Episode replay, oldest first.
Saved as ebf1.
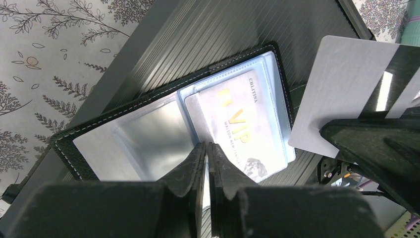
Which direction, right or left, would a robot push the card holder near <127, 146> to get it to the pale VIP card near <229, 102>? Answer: right
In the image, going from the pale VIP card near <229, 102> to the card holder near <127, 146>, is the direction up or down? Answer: down
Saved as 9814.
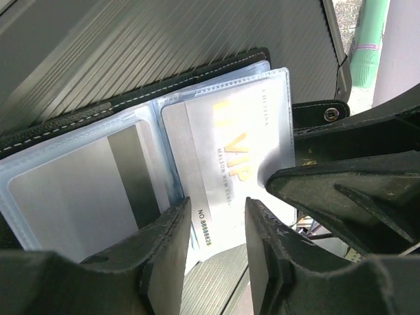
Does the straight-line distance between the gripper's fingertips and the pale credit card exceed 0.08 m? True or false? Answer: false
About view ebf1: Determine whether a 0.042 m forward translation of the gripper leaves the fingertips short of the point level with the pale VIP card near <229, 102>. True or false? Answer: false
